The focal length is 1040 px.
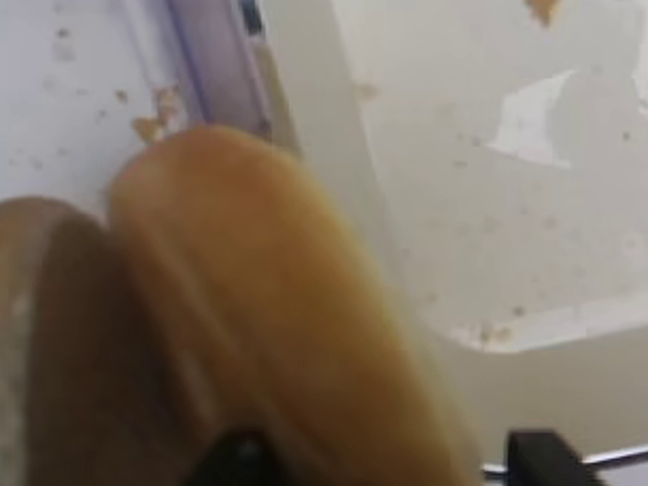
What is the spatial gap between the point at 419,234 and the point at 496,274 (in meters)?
0.02

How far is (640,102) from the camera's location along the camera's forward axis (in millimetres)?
168

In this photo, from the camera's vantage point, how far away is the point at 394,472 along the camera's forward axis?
0.10m

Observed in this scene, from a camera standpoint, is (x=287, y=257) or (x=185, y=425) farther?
(x=185, y=425)

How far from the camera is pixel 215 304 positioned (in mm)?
111

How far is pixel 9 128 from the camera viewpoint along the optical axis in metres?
0.17

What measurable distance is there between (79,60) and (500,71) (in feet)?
0.22

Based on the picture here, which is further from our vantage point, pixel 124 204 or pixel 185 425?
pixel 185 425

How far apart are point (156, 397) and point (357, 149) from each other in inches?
2.13

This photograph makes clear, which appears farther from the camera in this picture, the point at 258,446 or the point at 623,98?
the point at 623,98

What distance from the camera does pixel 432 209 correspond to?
0.18 meters

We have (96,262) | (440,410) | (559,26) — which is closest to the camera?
(440,410)

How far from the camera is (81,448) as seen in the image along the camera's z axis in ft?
0.40

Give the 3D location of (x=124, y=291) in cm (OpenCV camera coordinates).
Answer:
(-2.7, 0.7, 14.3)

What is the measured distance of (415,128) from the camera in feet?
0.56

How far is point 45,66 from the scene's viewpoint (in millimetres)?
171

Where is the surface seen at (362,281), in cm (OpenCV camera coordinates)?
(0.4, 0.4, 10.7)

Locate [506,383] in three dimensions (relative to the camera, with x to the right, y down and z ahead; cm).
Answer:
(3.3, 2.5, 18.3)

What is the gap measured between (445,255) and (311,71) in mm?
40

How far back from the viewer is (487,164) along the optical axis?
0.17 m

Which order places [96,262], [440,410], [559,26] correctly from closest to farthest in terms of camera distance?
[440,410] → [96,262] → [559,26]

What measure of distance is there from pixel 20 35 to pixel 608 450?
116 mm
